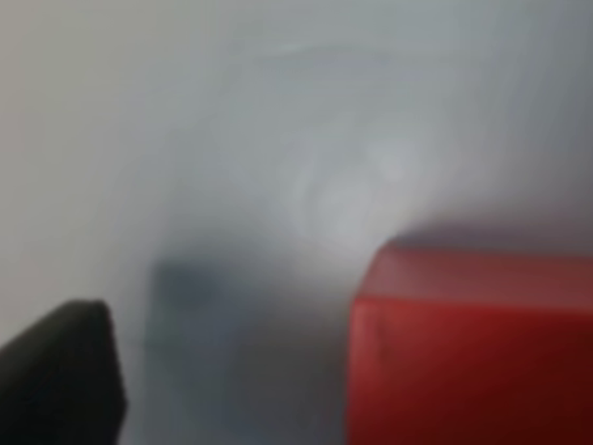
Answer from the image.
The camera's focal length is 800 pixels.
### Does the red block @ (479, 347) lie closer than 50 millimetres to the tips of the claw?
yes

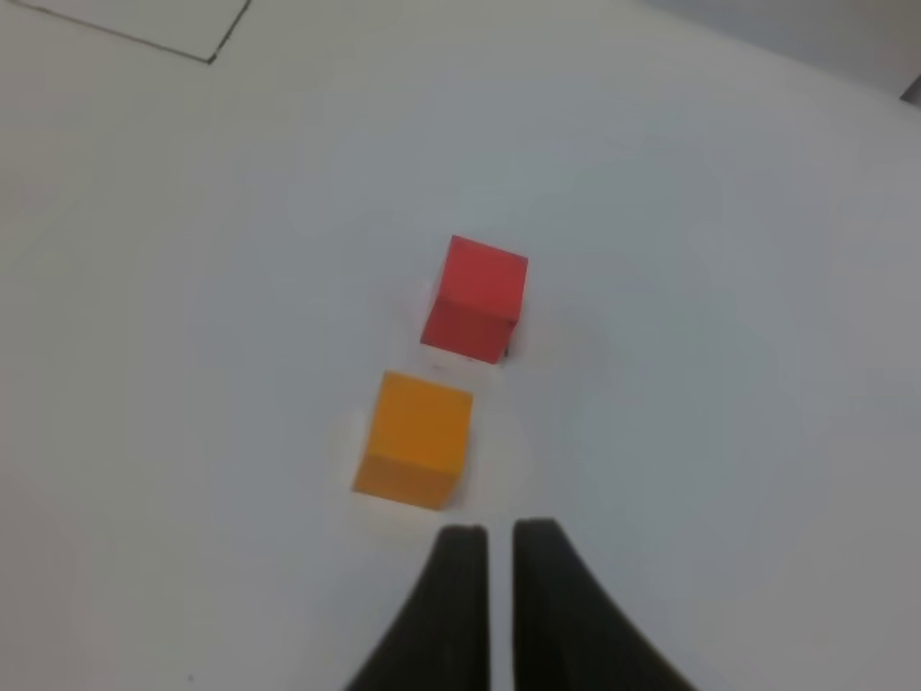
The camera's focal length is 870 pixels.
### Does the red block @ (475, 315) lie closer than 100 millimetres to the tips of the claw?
no

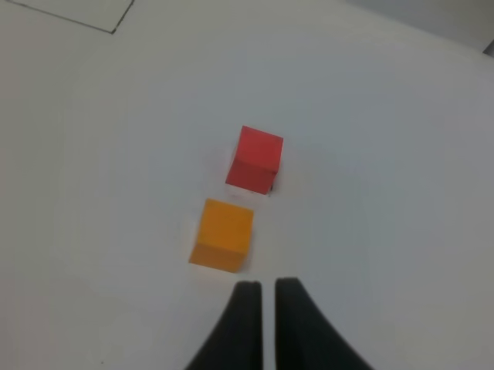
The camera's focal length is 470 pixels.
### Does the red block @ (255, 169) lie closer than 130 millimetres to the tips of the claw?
no

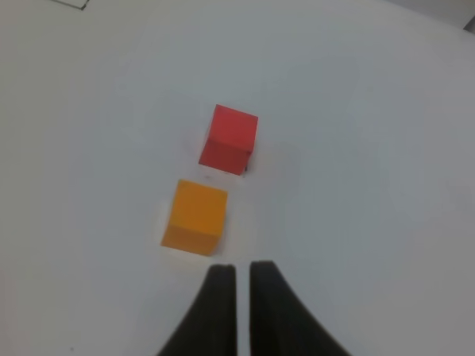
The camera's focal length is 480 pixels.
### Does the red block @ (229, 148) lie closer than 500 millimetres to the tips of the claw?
yes

